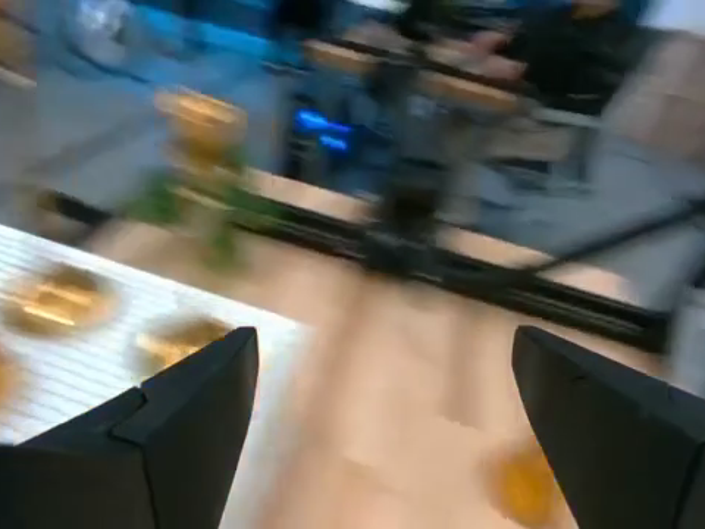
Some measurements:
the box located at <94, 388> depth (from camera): 0.3 m.
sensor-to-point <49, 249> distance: 0.4 m.
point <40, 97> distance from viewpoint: 3.1 m.
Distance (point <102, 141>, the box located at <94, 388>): 2.8 m.
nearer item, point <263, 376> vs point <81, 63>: Point <263, 376>.
